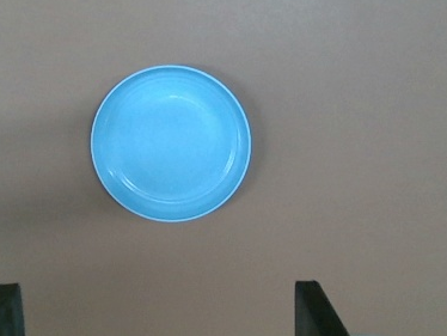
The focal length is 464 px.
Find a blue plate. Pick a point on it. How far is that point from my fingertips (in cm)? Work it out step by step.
Where the fingertips would meet: pixel (159, 288), depth ≈ 16.4 cm
Blue plate: pixel (171, 142), depth ≈ 59.1 cm
Forward = object depth - fingertip depth = 59.1 - 16.4 = 42.7 cm
Right of the fingertips ≈ -1.3 cm
Down from the fingertips ≈ -3.1 cm
Straight-line distance = √(forward² + right² + down²) = √(42.7² + (-1.3)² + (-3.1)²) = 42.8 cm
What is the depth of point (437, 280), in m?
0.616
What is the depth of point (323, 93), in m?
0.581
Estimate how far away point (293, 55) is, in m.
0.574
